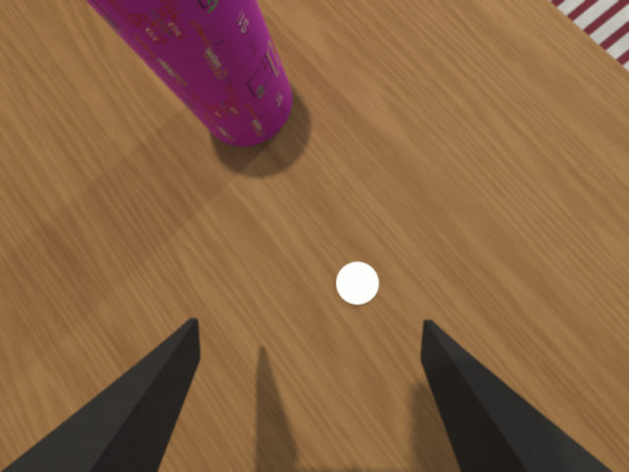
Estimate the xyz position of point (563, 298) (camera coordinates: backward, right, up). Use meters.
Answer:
(-0.214, 0.122, -0.031)

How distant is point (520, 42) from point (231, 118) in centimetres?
16.2

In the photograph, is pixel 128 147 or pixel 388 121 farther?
pixel 128 147

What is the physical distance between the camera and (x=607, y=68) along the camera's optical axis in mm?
229

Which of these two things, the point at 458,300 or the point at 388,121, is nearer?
the point at 458,300

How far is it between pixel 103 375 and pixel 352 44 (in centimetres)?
23.2

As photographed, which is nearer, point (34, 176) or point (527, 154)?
point (527, 154)

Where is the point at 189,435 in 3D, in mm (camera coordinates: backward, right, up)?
(-229, -66, -104)

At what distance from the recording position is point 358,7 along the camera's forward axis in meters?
0.26

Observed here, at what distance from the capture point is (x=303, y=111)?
0.818 ft

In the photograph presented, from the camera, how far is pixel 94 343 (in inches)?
9.63

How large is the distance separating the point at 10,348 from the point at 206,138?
0.17 meters

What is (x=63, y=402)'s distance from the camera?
24.2cm

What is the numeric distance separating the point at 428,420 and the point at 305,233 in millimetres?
112

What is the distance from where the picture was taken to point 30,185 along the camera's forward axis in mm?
267

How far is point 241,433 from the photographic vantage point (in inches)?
8.88

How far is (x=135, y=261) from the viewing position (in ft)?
0.82
